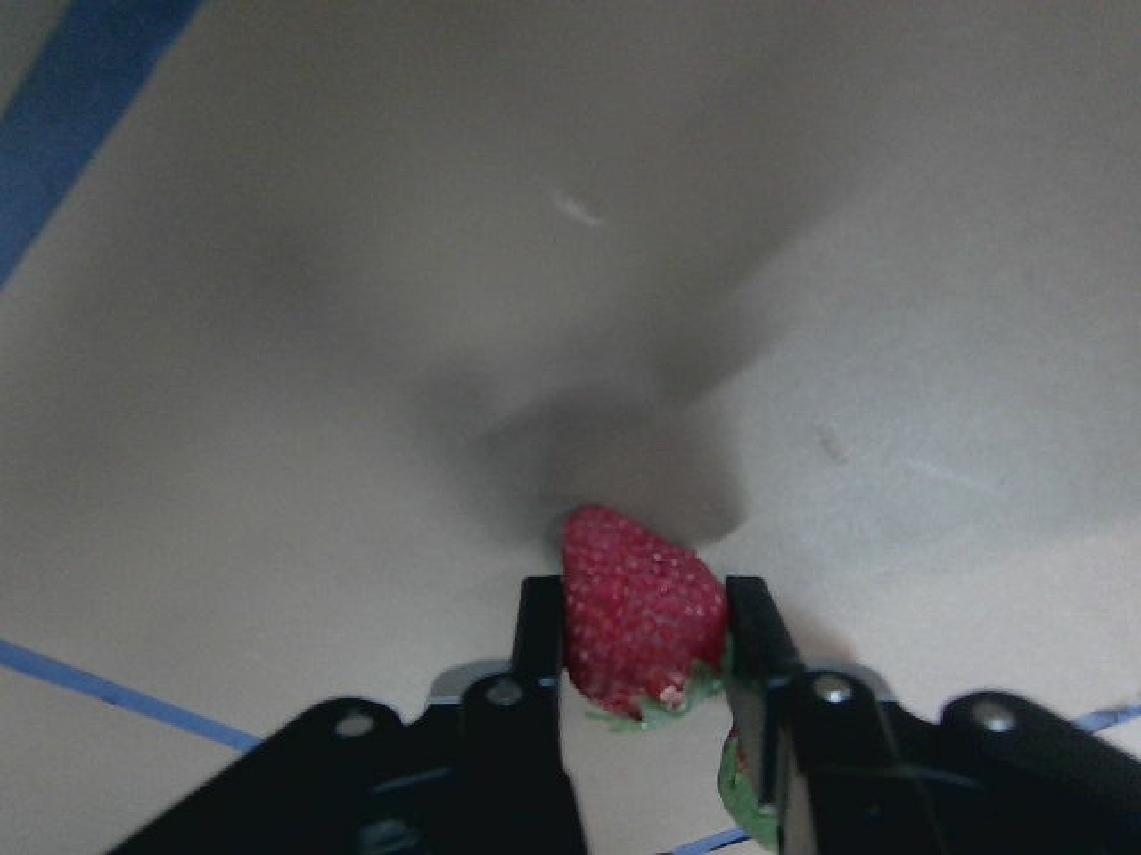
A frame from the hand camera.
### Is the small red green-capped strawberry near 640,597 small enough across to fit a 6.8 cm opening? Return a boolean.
true

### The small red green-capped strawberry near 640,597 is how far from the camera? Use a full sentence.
Measured from the camera, the small red green-capped strawberry near 640,597 is 14.0 cm away.

